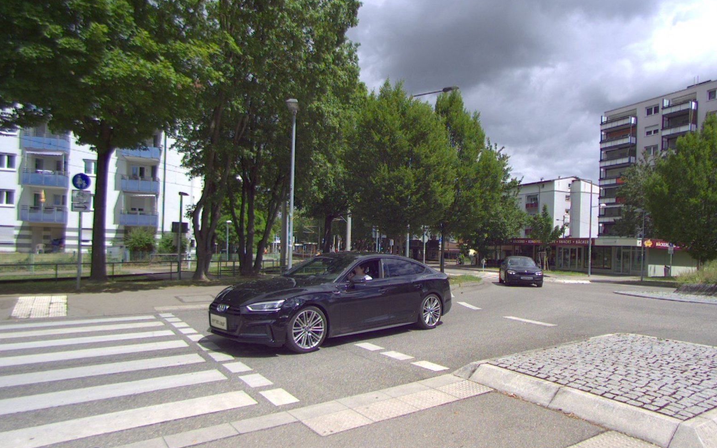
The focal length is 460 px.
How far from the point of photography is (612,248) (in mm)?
44926

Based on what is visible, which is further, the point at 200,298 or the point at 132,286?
the point at 132,286

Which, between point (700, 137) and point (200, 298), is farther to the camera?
point (700, 137)

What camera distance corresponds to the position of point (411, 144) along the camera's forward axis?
611 inches

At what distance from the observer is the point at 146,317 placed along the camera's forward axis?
869 centimetres

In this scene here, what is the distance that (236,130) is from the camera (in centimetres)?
1688

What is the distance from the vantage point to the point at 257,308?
6.75 meters

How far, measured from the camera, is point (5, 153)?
37149 millimetres

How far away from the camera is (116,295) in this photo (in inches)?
438

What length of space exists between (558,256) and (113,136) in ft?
160

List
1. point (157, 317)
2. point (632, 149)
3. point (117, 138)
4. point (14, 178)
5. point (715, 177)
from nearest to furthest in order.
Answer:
1. point (157, 317)
2. point (117, 138)
3. point (715, 177)
4. point (14, 178)
5. point (632, 149)

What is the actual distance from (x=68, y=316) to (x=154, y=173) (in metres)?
33.6

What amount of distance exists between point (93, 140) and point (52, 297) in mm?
5306

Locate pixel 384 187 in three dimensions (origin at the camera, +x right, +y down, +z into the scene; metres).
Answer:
(0.90, -1.22, 15.69)

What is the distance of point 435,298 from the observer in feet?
28.3

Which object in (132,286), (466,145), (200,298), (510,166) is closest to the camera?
(200,298)

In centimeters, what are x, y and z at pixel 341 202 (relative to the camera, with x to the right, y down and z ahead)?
(-113, -142, 3218)

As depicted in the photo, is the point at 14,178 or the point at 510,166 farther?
the point at 510,166

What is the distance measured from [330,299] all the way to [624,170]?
205 ft

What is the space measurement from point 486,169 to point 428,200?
6362mm

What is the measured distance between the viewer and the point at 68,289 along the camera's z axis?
11.7 meters

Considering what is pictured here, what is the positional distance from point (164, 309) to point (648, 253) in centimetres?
4507

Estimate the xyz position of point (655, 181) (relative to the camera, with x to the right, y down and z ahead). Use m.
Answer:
(19.50, -2.67, 29.10)
